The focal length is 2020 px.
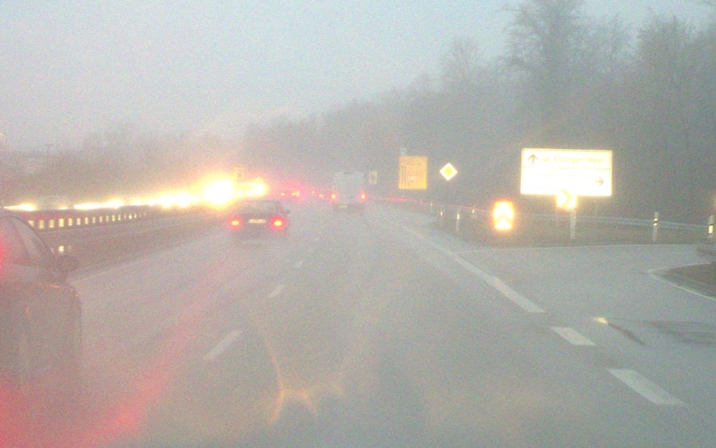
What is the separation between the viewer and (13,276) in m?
12.8

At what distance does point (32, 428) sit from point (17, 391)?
11.5 inches

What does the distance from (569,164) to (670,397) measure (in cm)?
836

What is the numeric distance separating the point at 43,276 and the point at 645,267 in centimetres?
5493

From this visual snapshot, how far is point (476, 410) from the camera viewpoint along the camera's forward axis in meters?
66.8

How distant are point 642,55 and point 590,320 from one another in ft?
29.1

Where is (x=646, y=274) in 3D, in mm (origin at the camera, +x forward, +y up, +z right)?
(66451, -1664, 9533)

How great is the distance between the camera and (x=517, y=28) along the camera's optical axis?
66744mm

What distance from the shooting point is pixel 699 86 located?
216ft

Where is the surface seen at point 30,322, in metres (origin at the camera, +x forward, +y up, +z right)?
(12.71, -0.61, -2.05)

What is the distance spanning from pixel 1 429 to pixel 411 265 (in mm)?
48037

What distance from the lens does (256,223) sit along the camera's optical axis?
5762cm

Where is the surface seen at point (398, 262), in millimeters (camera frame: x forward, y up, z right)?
(67304, -1273, 1359)

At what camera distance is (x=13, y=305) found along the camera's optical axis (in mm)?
12782

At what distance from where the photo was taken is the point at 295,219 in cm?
5748

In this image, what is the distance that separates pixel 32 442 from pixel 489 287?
157ft

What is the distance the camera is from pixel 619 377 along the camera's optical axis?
6637 centimetres

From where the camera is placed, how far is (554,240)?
60.2m
